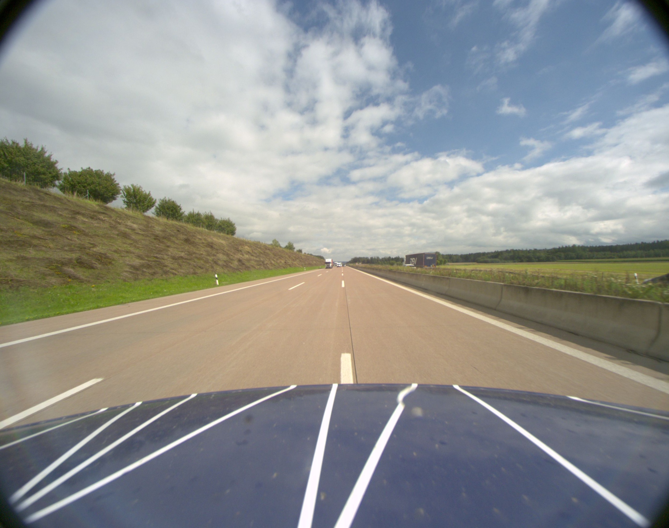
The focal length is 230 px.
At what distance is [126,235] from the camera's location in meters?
23.1

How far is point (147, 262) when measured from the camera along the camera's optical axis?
20801 millimetres

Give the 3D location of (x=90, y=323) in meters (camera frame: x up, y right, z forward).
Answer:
(-1.86, -8.07, 7.73)

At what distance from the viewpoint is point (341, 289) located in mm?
15074

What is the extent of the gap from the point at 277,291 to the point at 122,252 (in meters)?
15.3

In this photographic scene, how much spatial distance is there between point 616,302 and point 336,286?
46.9ft

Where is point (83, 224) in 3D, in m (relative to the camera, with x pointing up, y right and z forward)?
(3.69, -22.03, 20.50)

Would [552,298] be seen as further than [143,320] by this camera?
No

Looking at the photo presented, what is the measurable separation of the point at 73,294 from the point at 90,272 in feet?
10.8

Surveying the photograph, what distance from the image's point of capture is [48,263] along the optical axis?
13.6m

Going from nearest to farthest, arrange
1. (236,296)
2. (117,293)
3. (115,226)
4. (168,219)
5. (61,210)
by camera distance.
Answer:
(236,296) → (117,293) → (61,210) → (115,226) → (168,219)

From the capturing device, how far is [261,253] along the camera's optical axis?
6026 cm

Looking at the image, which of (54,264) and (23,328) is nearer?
(23,328)

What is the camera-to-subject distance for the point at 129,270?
1823 cm

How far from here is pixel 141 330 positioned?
6.59m

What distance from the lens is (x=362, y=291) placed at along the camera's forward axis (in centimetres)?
1377

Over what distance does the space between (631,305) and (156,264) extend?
2788 cm

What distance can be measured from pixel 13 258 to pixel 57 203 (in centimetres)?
1263

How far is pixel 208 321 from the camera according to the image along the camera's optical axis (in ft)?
24.2

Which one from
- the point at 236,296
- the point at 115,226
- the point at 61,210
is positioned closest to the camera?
the point at 236,296

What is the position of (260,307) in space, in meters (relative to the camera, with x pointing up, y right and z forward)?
(-1.66, -3.06, 9.60)

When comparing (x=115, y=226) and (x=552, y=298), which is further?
(x=115, y=226)

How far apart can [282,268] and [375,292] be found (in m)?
47.5
